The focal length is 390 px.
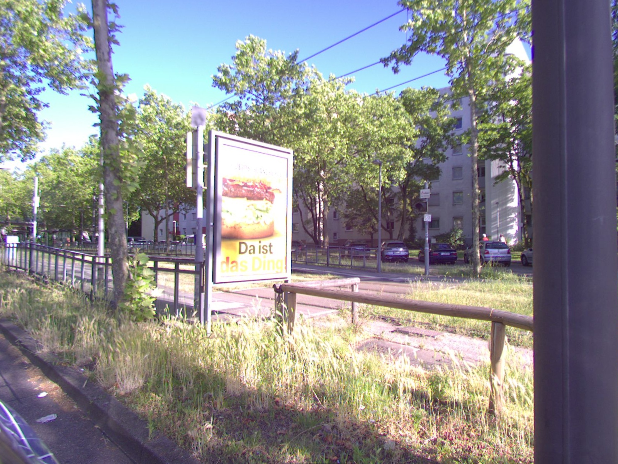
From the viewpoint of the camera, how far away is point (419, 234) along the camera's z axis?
151ft

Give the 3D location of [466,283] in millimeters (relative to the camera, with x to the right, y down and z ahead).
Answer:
(4971, 1587, 12040)

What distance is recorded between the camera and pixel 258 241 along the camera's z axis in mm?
5472

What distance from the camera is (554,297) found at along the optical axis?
900 cm

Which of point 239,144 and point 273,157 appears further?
point 273,157

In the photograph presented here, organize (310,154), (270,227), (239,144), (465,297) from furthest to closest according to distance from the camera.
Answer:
1. (310,154)
2. (465,297)
3. (270,227)
4. (239,144)

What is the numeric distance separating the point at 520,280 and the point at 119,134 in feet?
40.5

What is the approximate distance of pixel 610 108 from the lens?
1560 mm

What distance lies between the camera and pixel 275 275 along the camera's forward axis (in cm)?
569

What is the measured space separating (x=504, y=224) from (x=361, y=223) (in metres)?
18.7

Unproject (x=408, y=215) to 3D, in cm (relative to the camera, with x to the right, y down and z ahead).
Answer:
(1103, -181, 4222)

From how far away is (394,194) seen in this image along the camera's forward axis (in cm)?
4492

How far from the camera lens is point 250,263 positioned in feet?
17.7

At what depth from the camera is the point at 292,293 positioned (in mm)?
9945

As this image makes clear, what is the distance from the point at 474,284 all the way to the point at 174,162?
81.6 feet

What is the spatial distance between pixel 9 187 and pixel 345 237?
55.9 metres

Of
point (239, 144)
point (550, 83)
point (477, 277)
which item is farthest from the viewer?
point (477, 277)

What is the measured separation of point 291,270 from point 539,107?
455 centimetres

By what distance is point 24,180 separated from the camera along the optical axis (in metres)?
56.6

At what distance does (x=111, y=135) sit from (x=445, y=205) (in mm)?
43136

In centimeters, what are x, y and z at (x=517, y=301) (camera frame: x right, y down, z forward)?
(450, 146, 820)

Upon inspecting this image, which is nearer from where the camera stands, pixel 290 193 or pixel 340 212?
pixel 290 193

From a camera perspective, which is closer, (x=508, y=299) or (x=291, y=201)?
(x=291, y=201)
